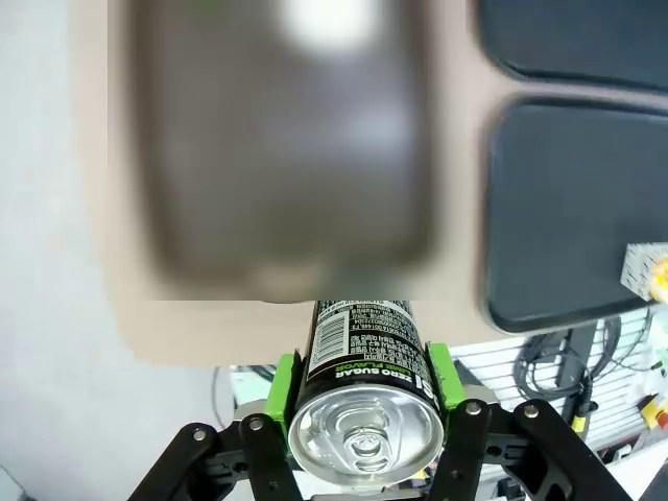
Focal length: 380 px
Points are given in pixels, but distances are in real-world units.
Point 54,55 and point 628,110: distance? ~0.651 m
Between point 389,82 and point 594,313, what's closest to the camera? point 389,82
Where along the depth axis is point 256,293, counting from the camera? ~0.389 m
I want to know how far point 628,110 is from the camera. ~0.310 m
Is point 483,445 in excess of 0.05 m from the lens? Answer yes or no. yes
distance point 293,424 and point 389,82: ~0.300 m
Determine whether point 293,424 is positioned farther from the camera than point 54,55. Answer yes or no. no
